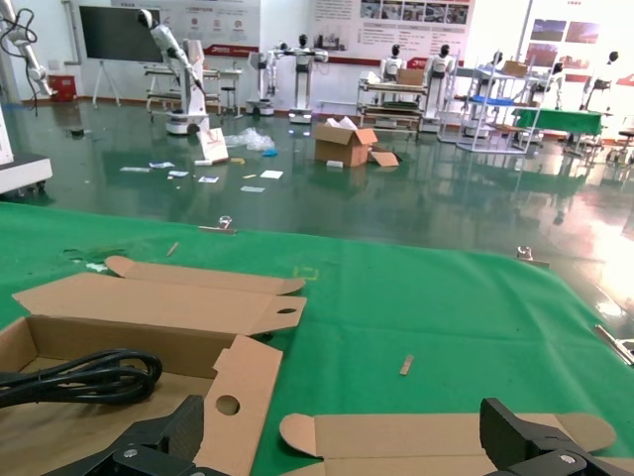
### Now find how far the ear-flap lid located at (x=436, y=437) is from pixel (x=358, y=107). Reply in plain English. (Use "absent" if it's out of view.)
Around 568 cm.

